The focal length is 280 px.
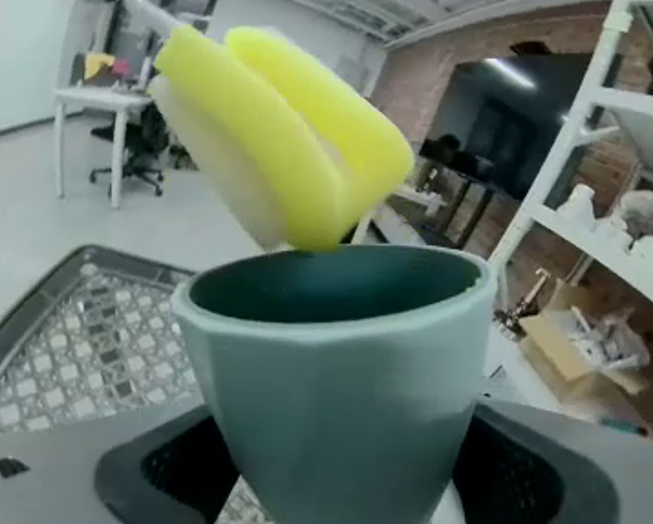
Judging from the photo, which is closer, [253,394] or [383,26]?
[253,394]

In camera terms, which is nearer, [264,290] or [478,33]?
[264,290]

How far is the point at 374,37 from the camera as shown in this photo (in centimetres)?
375.8

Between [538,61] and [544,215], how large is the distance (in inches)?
34.57

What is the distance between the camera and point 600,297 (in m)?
0.877

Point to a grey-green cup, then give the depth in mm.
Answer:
(337, 389), 54 mm

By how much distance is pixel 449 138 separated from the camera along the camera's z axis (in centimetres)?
149.1

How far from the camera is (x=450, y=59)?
7.453ft

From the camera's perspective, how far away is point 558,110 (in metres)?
0.809

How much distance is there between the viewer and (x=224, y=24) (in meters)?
3.410

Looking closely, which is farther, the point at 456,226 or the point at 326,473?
the point at 456,226

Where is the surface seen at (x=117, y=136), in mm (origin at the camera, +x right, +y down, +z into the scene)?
(-1360, -798, 1478)

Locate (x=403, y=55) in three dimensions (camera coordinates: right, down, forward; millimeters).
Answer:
(1084, -3029, 3385)

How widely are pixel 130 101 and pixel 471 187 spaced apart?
2466 mm

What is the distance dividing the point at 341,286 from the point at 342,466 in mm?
65

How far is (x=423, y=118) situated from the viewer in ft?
8.446

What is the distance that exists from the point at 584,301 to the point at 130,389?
115.3cm

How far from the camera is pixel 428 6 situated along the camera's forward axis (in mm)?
2449
